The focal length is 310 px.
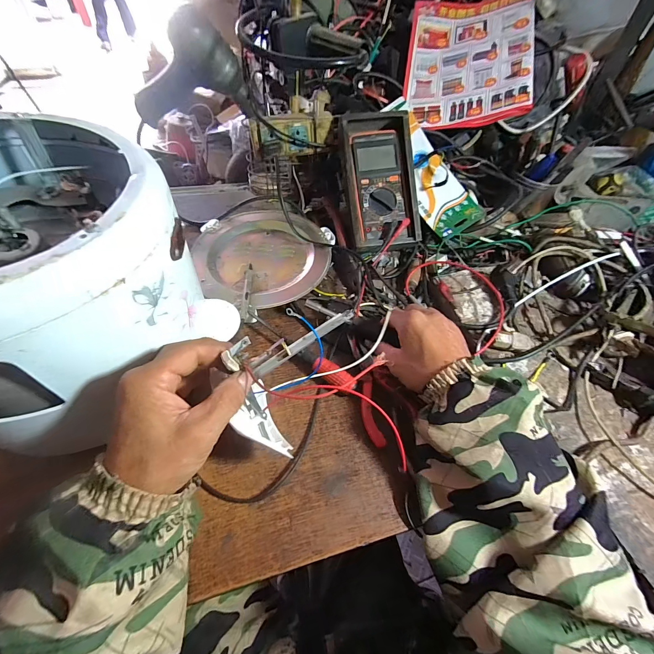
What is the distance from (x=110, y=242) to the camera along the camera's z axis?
20.3 cm

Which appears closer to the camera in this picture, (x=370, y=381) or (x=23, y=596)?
(x=23, y=596)

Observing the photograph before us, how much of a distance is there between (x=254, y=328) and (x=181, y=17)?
393mm

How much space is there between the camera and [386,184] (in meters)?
0.491

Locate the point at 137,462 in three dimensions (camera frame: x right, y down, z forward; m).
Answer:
(-0.123, 0.088, 0.201)

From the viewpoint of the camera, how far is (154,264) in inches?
9.46

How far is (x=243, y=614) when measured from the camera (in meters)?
0.455

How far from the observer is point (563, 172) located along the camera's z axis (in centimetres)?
50.0

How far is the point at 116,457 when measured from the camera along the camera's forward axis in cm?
20.4

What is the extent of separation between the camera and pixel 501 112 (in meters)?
0.504

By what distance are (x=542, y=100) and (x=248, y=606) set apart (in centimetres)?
100.1

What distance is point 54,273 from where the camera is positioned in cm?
18.2

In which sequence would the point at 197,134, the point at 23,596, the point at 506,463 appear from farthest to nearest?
the point at 197,134
the point at 506,463
the point at 23,596

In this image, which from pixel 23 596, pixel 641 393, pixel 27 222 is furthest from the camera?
pixel 641 393

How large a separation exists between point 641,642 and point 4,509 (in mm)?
539

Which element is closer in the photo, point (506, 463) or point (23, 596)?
point (23, 596)

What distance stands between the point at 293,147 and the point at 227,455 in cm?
46.5

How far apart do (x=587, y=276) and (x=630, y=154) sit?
33.0cm

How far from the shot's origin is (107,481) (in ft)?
0.639

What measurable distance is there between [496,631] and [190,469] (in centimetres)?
27.0

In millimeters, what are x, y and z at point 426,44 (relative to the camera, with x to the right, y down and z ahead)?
(190, -538, 591)

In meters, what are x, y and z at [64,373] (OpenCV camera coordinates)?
(-0.188, 0.033, 0.223)
